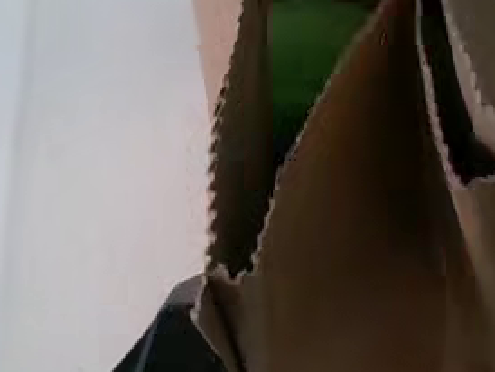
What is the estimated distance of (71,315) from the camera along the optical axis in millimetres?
230

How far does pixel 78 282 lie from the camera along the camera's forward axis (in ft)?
0.772

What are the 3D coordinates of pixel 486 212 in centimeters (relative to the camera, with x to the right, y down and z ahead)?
(2.6, 0.3, 7.4)

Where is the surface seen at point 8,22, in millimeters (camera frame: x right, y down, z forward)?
(-100, -68, 318)

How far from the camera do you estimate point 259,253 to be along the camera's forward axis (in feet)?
0.246

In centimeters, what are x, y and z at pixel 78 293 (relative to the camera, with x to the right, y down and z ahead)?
(-5.4, 3.5, 23.3)

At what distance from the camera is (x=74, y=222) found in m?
0.249

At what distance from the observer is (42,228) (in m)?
0.252

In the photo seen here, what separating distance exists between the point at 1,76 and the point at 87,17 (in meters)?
0.043

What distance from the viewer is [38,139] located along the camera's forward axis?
0.275 m

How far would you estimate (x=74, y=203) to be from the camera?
0.835 ft

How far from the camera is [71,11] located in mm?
313

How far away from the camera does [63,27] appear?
0.308 metres
